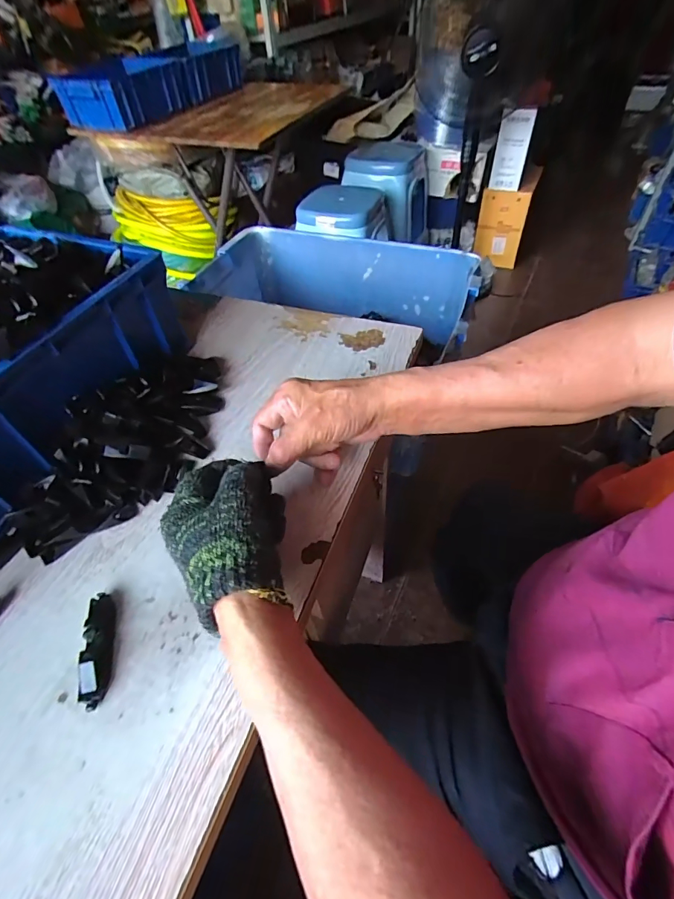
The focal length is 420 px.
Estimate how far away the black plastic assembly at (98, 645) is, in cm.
31.6
